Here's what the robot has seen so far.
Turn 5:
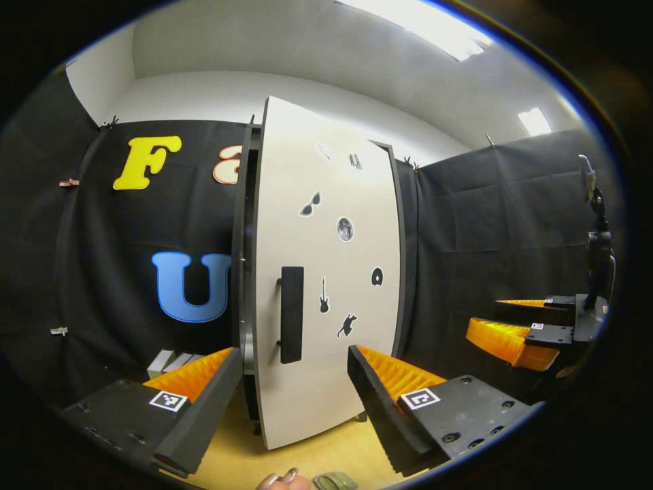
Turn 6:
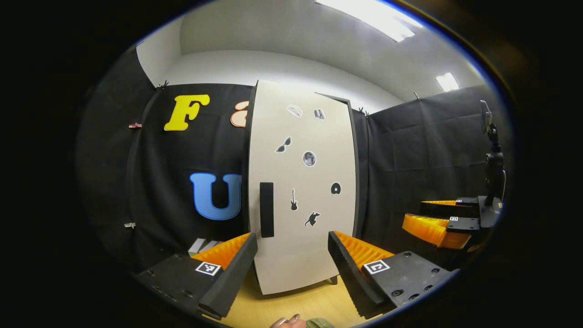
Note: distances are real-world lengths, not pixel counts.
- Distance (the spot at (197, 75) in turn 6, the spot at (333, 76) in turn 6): 135.5 centimeters
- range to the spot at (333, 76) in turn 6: 127.9 centimeters
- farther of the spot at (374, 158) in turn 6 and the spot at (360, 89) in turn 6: the spot at (360, 89) in turn 6
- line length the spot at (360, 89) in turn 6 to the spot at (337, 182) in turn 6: 160.1 centimeters
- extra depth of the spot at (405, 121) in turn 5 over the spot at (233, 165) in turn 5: 66.3 centimeters
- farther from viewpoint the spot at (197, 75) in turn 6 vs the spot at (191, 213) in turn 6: the spot at (197, 75) in turn 6
